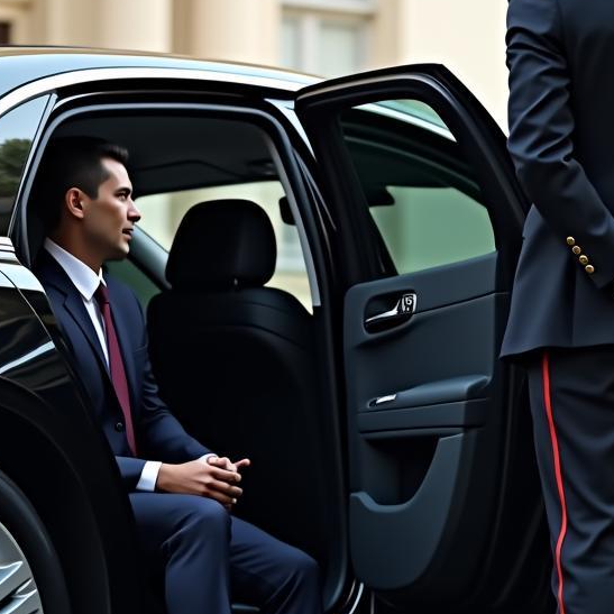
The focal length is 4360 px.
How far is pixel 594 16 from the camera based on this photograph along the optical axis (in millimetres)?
8372

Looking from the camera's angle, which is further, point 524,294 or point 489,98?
point 489,98

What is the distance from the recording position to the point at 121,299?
979 centimetres

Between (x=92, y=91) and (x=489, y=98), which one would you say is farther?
(x=489, y=98)

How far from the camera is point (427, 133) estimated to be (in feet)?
33.4

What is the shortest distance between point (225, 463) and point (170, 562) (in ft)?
1.49

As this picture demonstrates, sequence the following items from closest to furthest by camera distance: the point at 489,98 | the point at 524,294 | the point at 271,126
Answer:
the point at 524,294 < the point at 271,126 < the point at 489,98

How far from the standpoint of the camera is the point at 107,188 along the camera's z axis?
986cm

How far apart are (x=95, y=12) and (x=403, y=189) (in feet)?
64.6

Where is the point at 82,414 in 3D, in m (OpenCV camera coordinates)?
(-0.45, 0.22, 8.81)

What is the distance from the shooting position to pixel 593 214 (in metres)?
8.28

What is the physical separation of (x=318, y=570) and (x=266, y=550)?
12 cm

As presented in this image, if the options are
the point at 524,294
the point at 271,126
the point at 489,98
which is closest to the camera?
the point at 524,294

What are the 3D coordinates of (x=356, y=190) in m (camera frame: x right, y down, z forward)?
(0.11, -0.27, 10.12)

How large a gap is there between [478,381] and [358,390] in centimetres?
64

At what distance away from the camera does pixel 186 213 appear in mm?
10383

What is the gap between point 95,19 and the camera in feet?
97.9

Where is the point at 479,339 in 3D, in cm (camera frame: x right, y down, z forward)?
(37, 7, 926)

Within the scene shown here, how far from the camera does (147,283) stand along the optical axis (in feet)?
37.6

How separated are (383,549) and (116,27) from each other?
19.7m

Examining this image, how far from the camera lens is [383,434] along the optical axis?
9.63 m

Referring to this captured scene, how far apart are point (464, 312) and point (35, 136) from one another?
39.4 inches
